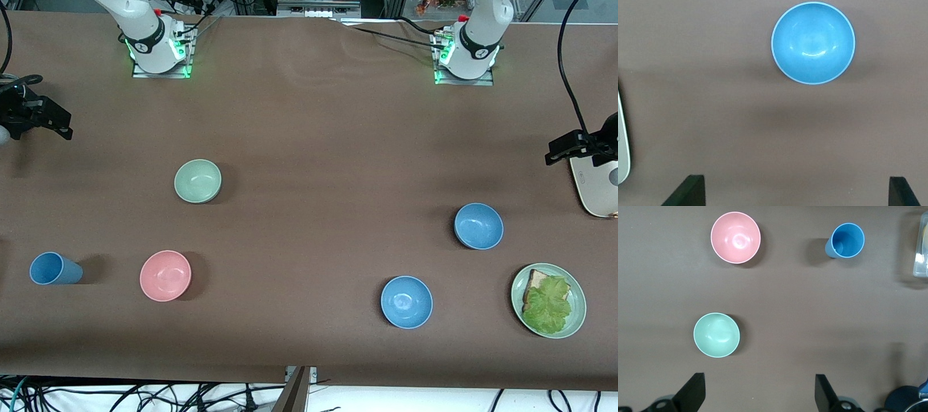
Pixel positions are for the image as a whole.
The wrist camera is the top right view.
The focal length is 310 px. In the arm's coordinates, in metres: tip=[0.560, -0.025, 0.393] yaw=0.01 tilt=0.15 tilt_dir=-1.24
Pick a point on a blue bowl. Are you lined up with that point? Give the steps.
Blue bowl: pixel (812, 41)
Where the gripper would land: (801, 52)
Gap right in the image ≈ 0.020 m
Gap up in the image ≈ 0.017 m
Image right, in the arm's axes = (cos(yaw), sin(yaw)) = (cos(0.01), sin(0.01)) = (1.000, 0.010)
Image up, in the arm's axes = (-sin(yaw), cos(yaw)) = (-0.010, 1.000)
Move = gap right · image right + gap up · image up = 0.020 · (1.000, 0.010) + 0.017 · (-0.010, 1.000) = (0.020, 0.017) m
Target = tip + move = (0.560, -0.025) + (0.020, 0.017) = (0.580, -0.008) m
Length of the move = √(0.020² + 0.017²) = 0.026 m
Lined up (within 0.02 m)? 0.026 ≥ 0.02, so no
